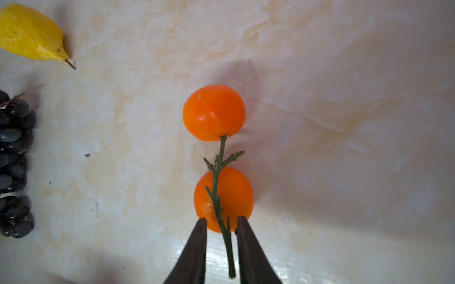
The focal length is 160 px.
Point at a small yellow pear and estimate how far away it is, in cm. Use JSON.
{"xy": [35, 44], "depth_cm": 17.7}
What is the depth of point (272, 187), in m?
0.122
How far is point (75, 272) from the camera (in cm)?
18.4
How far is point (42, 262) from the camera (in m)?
0.203
